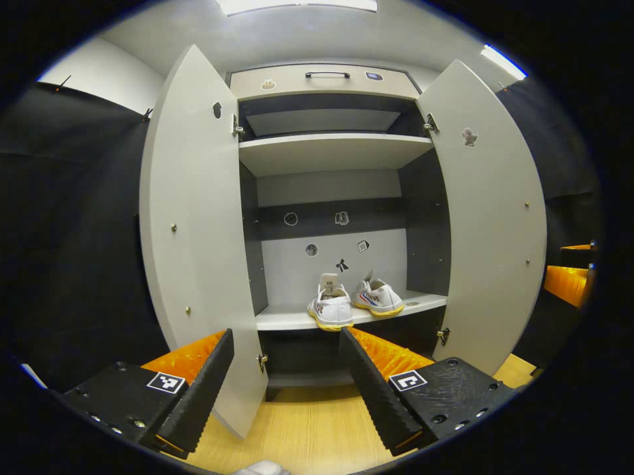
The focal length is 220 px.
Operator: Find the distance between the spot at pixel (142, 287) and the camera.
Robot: About 0.614 metres
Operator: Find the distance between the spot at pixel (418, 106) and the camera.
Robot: About 0.423 metres
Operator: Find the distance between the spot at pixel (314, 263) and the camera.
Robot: About 0.646 metres
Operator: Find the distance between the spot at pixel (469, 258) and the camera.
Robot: About 0.346 metres
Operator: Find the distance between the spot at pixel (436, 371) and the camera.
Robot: About 0.068 metres
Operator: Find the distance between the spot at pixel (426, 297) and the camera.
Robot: About 0.484 metres
